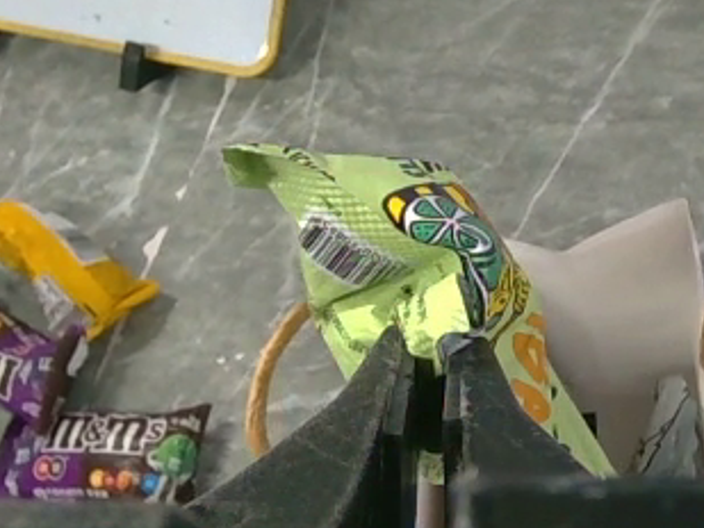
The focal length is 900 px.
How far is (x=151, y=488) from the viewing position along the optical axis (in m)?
0.465

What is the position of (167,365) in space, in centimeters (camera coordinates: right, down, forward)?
(-10.1, 5.6, 52.1)

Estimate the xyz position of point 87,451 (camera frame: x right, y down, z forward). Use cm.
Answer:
(-13.4, 9.6, 48.4)

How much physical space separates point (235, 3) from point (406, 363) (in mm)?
473

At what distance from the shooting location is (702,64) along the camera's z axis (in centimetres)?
50.2

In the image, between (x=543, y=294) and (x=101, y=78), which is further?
(x=101, y=78)

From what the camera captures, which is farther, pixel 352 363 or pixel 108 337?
pixel 108 337

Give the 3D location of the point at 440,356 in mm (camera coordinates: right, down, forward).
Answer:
(13, 13, 131)

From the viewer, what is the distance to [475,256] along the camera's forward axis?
0.148 meters

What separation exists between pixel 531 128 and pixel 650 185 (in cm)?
7.9

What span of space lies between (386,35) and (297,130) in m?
0.086

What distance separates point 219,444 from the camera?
492mm

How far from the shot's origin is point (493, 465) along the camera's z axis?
3.46 inches

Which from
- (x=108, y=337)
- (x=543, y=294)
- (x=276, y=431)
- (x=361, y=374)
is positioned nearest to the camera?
(x=361, y=374)

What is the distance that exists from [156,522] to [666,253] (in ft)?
0.872

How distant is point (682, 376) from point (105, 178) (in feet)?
1.260

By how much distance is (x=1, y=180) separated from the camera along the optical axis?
61.5 centimetres

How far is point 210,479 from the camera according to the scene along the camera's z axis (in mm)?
485

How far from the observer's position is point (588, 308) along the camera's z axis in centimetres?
31.3

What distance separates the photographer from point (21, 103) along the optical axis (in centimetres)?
64.0

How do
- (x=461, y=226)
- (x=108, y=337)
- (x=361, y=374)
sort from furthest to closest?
(x=108, y=337) → (x=461, y=226) → (x=361, y=374)

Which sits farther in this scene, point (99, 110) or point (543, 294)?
point (99, 110)
